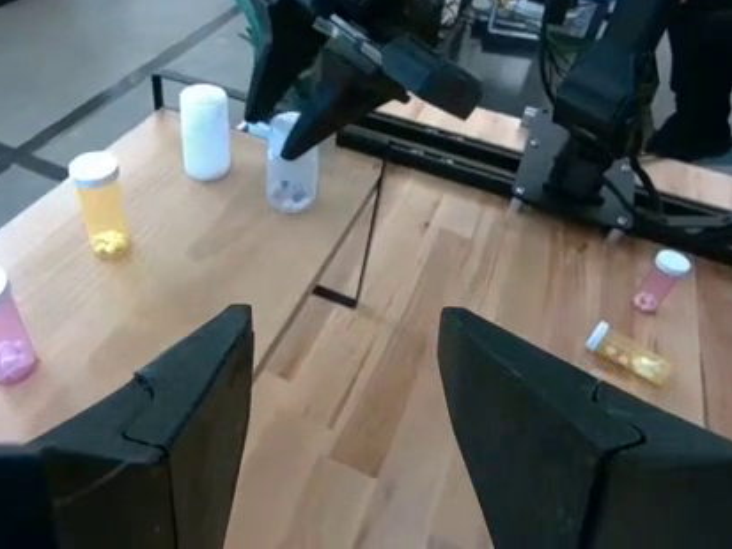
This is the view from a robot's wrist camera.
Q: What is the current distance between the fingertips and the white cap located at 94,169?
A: 253 millimetres
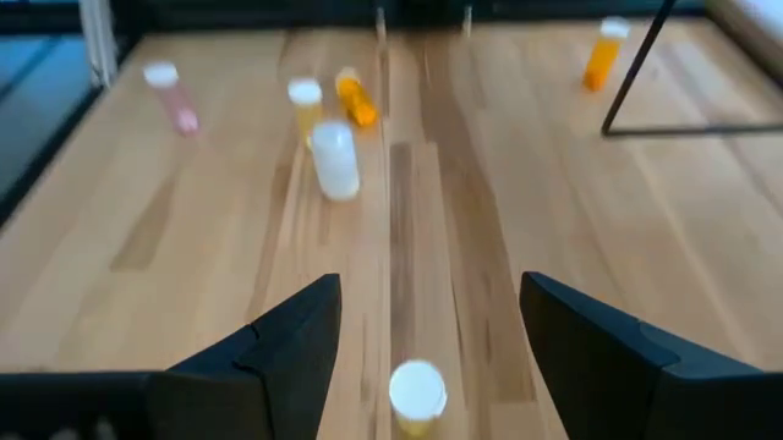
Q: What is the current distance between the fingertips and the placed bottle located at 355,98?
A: 324 millimetres
